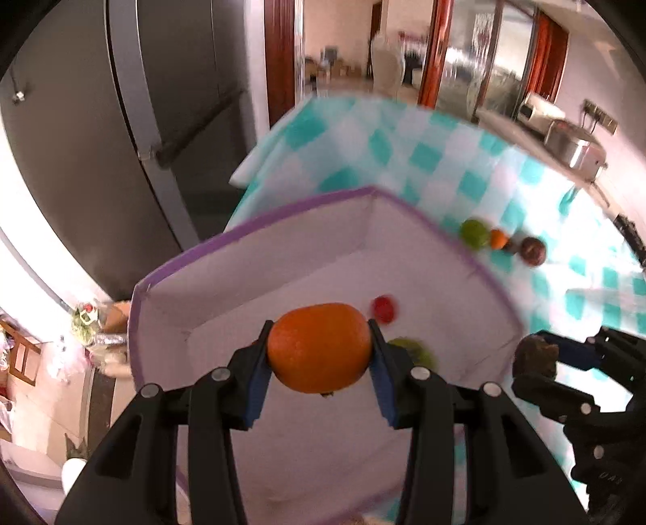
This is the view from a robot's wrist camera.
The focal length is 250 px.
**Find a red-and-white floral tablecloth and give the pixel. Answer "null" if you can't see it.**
null

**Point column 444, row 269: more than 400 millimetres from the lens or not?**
nope

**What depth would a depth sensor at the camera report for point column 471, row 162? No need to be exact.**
Approximately 408 millimetres.

